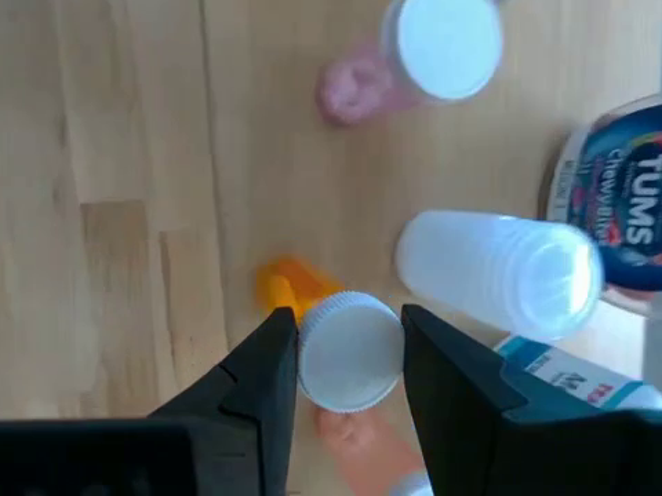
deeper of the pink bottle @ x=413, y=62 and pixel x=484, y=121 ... pixel x=484, y=121
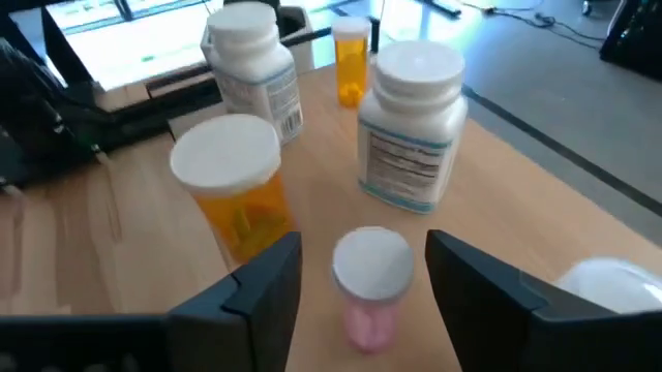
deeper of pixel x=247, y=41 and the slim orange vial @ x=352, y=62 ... the slim orange vial @ x=352, y=62
